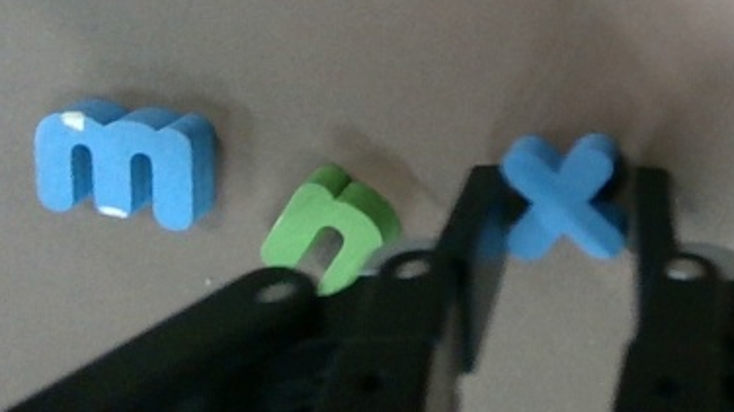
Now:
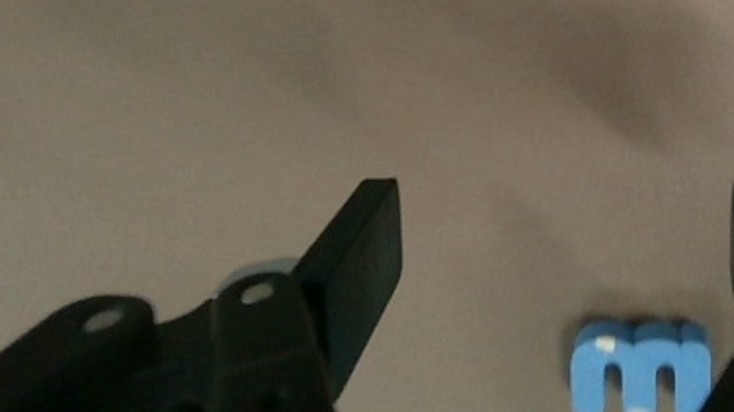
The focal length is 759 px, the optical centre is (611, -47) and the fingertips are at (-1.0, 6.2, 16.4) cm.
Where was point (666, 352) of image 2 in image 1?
[141, 137]
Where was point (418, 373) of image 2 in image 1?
out of view
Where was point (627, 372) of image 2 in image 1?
[97, 157]
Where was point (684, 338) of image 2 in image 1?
[164, 125]
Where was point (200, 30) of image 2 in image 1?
out of view
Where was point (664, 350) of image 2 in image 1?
[139, 135]
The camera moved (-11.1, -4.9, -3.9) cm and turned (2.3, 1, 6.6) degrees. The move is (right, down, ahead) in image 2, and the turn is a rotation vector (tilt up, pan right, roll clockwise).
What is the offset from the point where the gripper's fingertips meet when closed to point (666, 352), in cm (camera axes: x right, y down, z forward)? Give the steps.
Match in image 1: (141, 137)
Lens distortion: small
With the camera's turn undone = (141, 137) rotated by (-2.3, -1, -6.6) degrees = (143, 227)
Parallax in x = 143 - 666 = -523 px
Pixels from centre = 143 - 611 = -468 px
Depth = (focal length * move right - pixels from centre * move ahead) / parallax = (759 * (-11.1) - (-468) * (-3.9)) / (-523) = (-8424.9 - 1825.2) / (-523) = -10250.1 / (-523) = 19.6 cm
Right of the camera = (x - centre x) * depth / focal length = (666 - 611) * 19.6 / 759 = 1.4 cm
Down from the camera = (y - centre y) * depth / focal length = (352 - (-47)) * 19.6 / 759 = 10.3 cm
Offset = (right, down, depth) - fingertips = (1.4, 10.3, 19.6) - (-1.0, 6.2, 16.4) = (2.4, 4.1, 3.2) cm
Would closing now pinch that exact spot? no
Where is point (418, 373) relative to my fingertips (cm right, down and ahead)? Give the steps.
Match in image 1: out of view, so can't triangulate
Depth by eye ≈ 20.7 cm
Right of the camera = (x - centre x) * depth / focal length = (418 - 611) * 20.7 / 759 = -5.3 cm
Down from the camera = (y - centre y) * depth / focal length = (373 - (-47)) * 20.7 / 759 = 11.5 cm
Offset = (right, down, depth) - fingertips = (-5.3, 11.5, 20.7) - (-1.0, 6.2, 16.4) = (-4.3, 5.3, 4.3) cm
Would closing now pinch that exact spot? no
